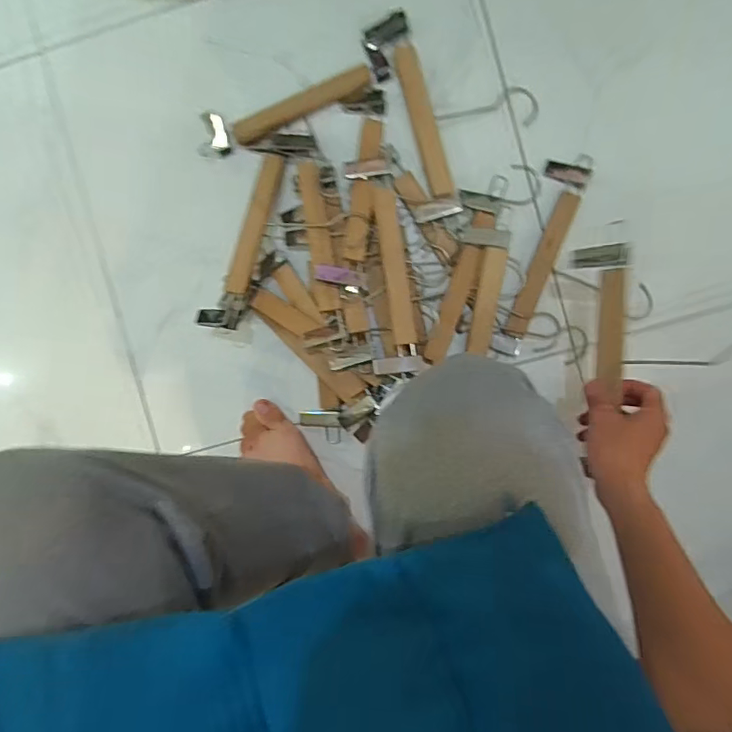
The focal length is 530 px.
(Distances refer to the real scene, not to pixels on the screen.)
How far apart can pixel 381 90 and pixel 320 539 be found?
57.8 centimetres

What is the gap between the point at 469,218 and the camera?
713 millimetres

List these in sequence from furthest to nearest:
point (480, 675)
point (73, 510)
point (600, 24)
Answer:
point (600, 24) > point (73, 510) > point (480, 675)

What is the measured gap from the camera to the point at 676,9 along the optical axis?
2.322ft

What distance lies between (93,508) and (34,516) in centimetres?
2.9

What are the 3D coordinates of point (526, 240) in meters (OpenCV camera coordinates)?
(0.219, -0.169, 0.733)

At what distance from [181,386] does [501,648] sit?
602mm

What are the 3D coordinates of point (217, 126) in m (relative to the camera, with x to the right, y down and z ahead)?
(-0.205, -0.329, 0.740)

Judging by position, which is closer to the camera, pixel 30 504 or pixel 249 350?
pixel 30 504

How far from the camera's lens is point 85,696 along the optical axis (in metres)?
0.25

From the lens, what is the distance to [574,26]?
2.364 feet

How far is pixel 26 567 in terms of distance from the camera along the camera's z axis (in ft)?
0.90

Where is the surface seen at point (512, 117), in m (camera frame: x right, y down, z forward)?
(0.196, -0.333, 0.728)

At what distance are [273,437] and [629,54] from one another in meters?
0.70

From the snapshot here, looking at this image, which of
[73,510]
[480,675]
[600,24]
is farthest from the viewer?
[600,24]

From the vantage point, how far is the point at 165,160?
0.74 meters

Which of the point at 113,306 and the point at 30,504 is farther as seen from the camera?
the point at 113,306

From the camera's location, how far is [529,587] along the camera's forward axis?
10.36 inches

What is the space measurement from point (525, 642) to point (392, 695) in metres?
0.07

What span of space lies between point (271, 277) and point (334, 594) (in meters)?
0.52

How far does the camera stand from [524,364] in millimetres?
713

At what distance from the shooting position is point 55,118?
2.464ft

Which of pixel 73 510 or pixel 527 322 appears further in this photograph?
pixel 527 322
